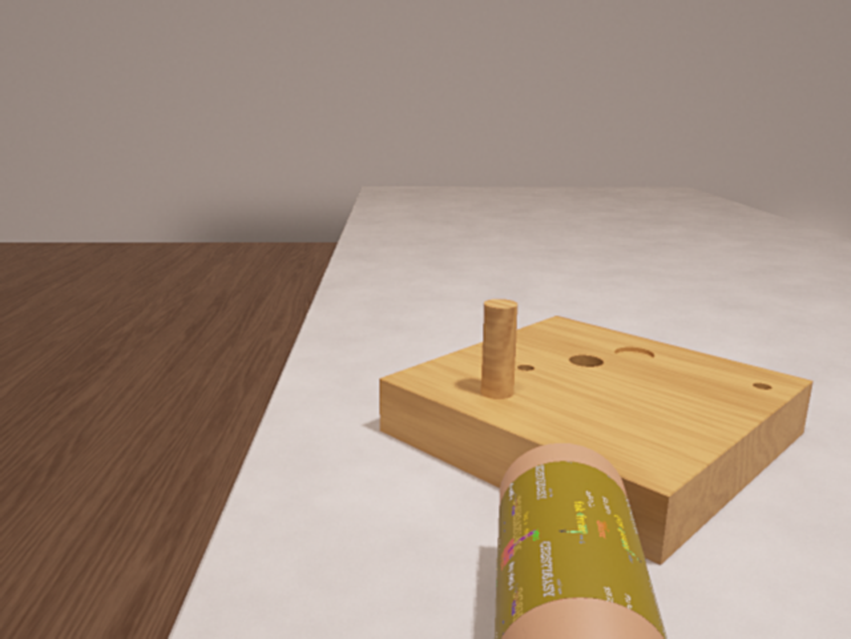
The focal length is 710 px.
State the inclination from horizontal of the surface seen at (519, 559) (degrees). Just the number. 47
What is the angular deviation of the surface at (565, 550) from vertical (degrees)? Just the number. 79
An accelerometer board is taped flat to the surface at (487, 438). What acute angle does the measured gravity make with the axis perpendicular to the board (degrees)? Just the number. 90
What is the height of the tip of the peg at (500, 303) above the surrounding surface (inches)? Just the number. 2
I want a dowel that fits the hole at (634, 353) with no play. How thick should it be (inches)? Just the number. 1
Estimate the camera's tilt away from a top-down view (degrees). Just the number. 73
